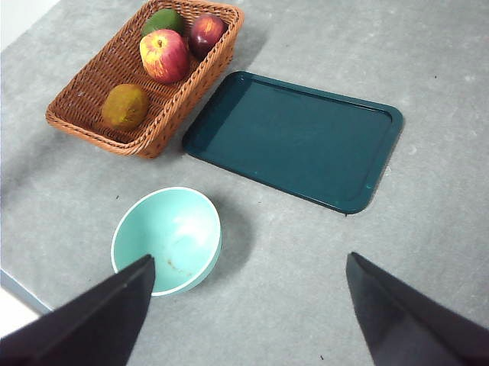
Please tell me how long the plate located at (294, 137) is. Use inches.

10.6 inches

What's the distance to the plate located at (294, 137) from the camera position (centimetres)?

45.7 centimetres

